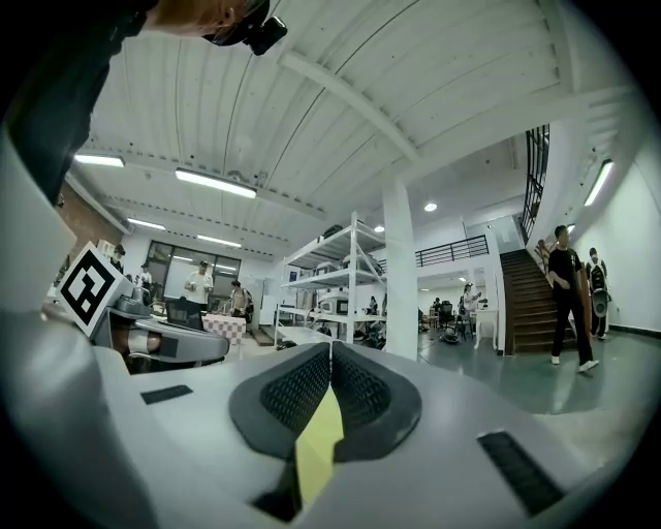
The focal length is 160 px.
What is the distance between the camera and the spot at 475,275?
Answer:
458.2 cm
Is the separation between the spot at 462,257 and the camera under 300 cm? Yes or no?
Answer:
no
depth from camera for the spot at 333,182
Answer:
213.5 cm
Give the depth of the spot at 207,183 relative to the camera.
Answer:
160.7 cm
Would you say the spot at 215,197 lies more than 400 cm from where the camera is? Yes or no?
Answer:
no
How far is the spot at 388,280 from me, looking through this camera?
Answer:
147.6 cm
